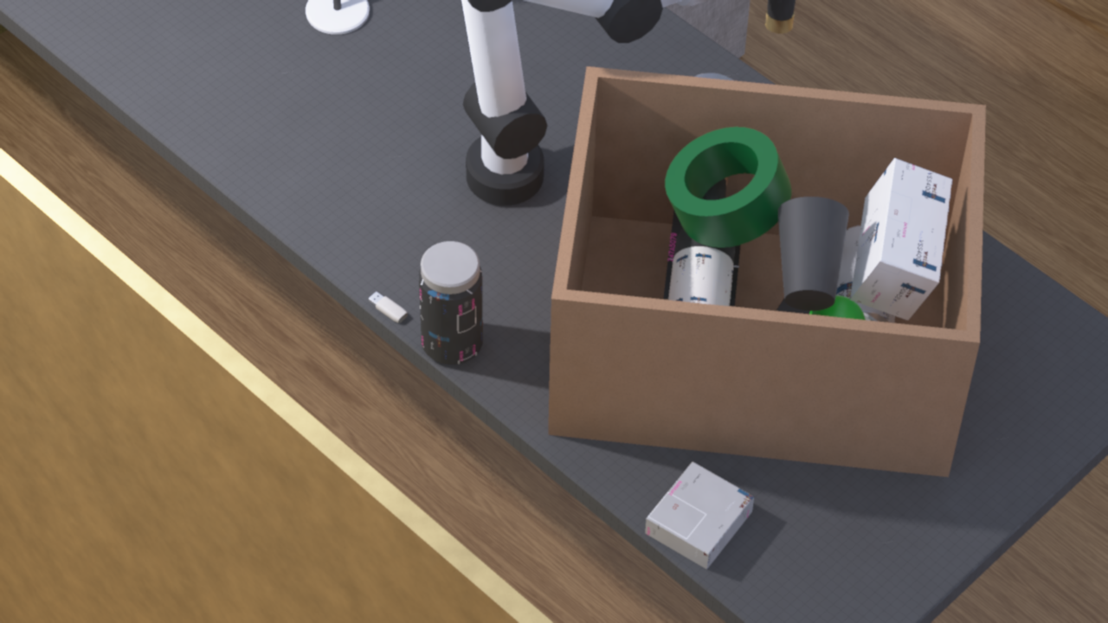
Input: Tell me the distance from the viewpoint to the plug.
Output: 9.0 feet
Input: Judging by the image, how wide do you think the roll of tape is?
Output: 0.4 feet
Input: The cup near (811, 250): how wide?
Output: 0.2 feet
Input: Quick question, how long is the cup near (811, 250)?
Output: 0.4 feet
